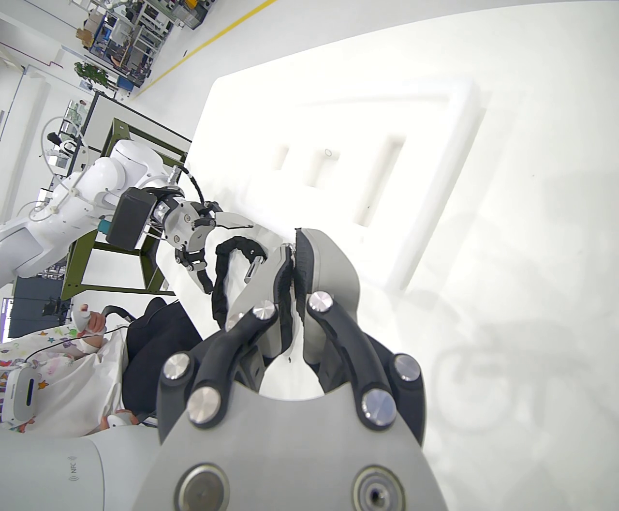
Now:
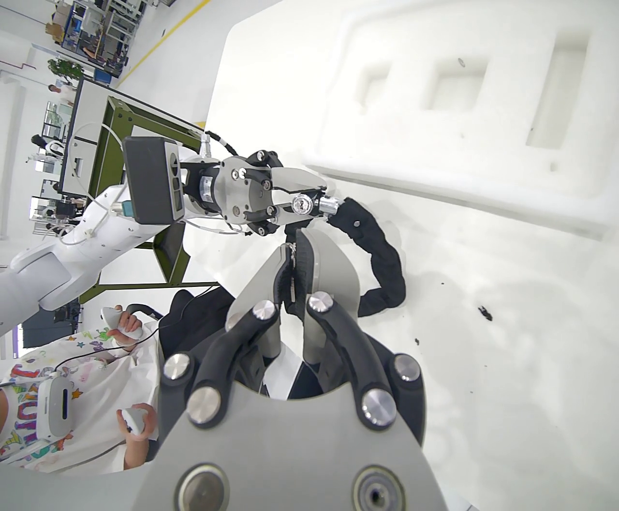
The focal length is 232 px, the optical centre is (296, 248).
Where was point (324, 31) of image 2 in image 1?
[271, 101]
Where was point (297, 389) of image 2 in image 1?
hidden
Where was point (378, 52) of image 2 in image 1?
[289, 133]
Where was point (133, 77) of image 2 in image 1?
[153, 89]
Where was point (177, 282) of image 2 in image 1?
[155, 289]
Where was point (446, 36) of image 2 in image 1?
[327, 131]
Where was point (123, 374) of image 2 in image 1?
[87, 370]
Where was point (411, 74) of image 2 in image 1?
[304, 156]
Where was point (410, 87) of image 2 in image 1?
[302, 166]
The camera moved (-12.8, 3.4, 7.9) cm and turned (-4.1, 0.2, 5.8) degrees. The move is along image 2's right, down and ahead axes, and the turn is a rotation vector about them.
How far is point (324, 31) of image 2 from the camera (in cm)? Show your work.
Match in image 1: (271, 101)
Lens distortion: too large to triangulate
Depth by eye ≈ 35.2 cm
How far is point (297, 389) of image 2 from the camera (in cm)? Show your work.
Match in image 1: hidden, so can't triangulate
Depth by eye ≈ 65.3 cm
